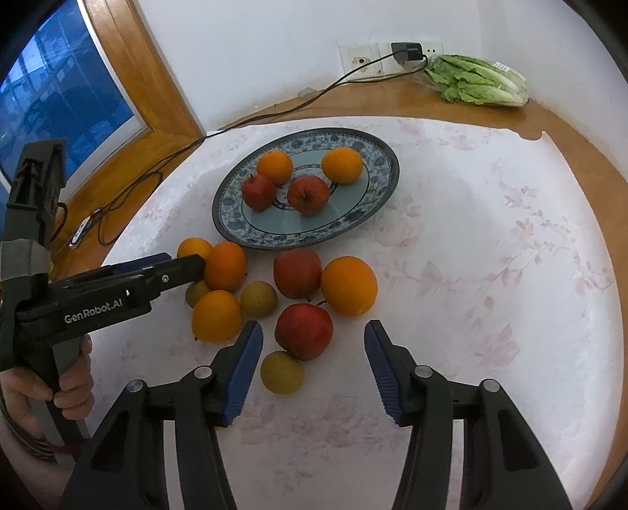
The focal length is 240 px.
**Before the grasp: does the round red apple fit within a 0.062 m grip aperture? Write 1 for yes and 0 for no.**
1

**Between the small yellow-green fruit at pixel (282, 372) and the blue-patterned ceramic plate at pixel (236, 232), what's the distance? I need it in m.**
Around 0.123 m.

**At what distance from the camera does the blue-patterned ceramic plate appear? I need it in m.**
Around 0.194 m.

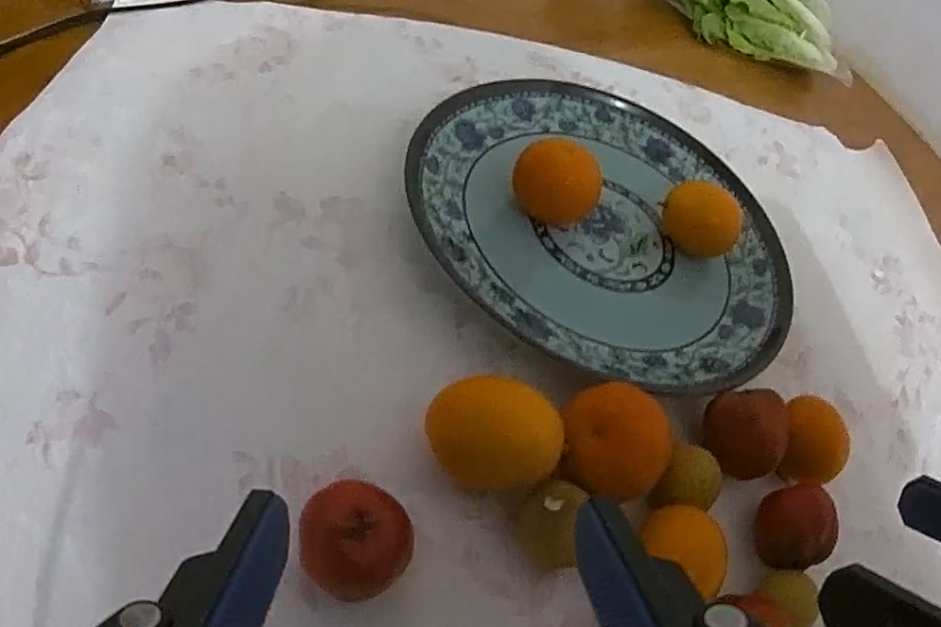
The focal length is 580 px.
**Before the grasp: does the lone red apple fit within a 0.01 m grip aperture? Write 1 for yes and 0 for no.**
0

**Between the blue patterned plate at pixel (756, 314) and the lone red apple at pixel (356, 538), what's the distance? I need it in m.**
Around 0.187 m.

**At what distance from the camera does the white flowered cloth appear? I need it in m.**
Around 0.185 m.

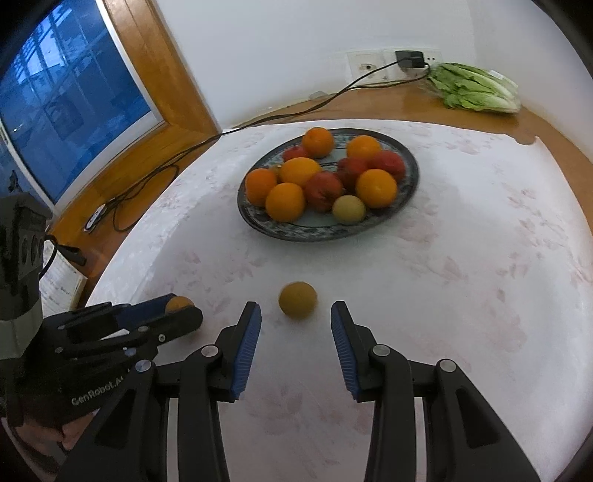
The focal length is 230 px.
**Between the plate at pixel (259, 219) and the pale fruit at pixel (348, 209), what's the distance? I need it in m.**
Around 0.079 m.

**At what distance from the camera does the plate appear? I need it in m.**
Around 0.197 m.

